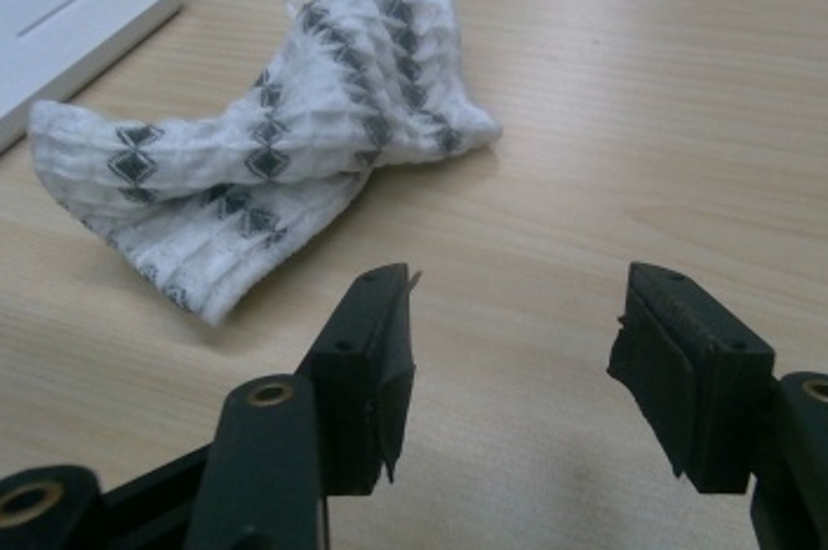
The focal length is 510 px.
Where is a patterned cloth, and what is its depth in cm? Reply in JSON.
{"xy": [203, 193], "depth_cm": 15.9}
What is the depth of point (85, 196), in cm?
14.8
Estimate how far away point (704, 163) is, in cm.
20.1
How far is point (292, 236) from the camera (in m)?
0.156
